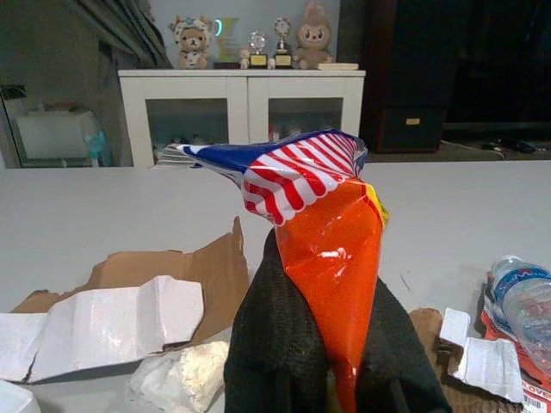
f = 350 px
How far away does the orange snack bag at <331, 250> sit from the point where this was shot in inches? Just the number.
2.6

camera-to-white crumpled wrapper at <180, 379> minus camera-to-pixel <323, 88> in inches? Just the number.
-32.6

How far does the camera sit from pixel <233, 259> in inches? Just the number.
11.5

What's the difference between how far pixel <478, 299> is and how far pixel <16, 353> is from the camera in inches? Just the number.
3.3

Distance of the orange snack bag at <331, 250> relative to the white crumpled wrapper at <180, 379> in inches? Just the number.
8.1

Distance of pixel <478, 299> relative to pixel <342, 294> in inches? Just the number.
13.1

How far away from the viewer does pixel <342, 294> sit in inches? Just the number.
2.4

